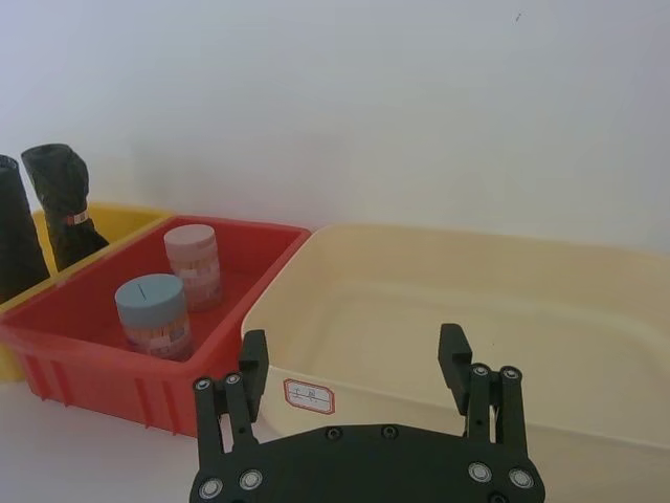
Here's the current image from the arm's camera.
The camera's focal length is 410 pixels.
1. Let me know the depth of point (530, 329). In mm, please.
Approximately 405 millimetres.
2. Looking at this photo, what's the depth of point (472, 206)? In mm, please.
The depth is 427 millimetres.
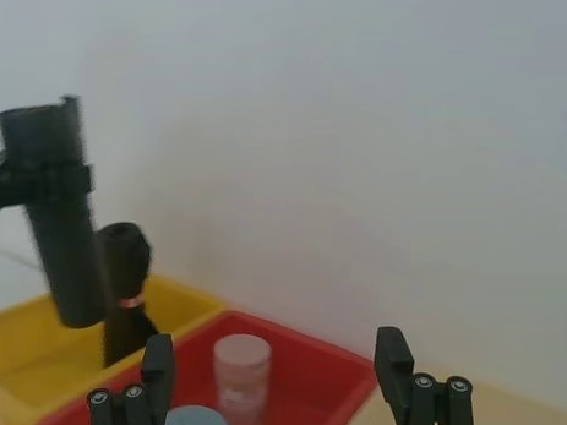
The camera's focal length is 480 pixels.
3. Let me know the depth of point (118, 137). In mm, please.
Approximately 571 millimetres.
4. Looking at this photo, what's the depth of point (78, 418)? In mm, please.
The depth is 343 millimetres.
